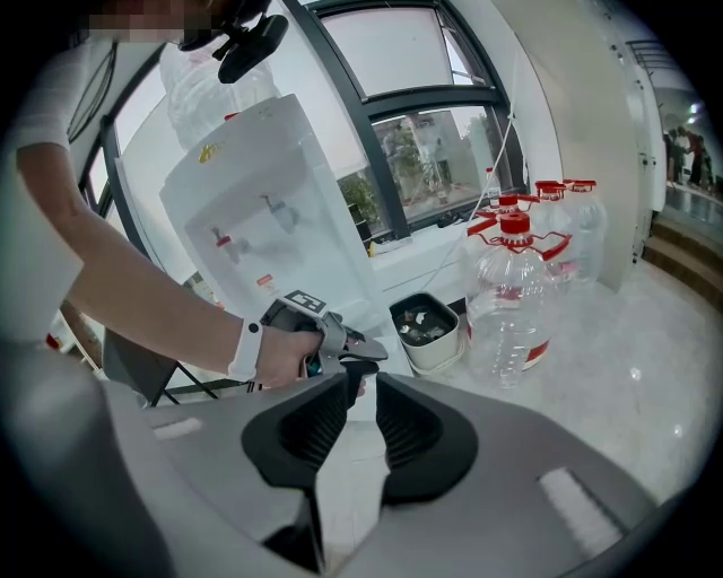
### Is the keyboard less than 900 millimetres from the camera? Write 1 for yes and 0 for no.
not in view

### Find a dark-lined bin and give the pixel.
(x=428, y=329)

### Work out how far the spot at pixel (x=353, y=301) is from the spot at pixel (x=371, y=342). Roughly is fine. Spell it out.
one hundred five millimetres

